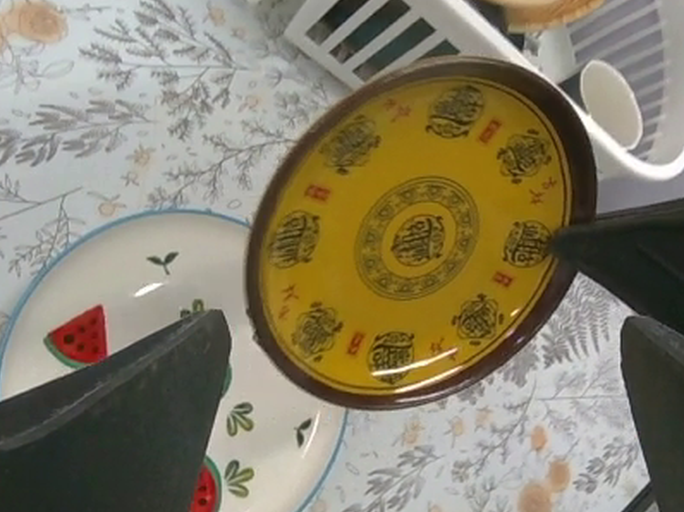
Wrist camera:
Is the yellow plate @ x=404, y=272 narrow enough for the jaws at an opening of 64 millimeters?
No
From the dish rack @ x=378, y=11, is the yellow plate @ x=404, y=272 down or up in the frame?
Down
With the camera as the reference point, is the yellow plate @ x=404, y=272 farther or closer than the dish rack @ x=378, y=11?
Closer
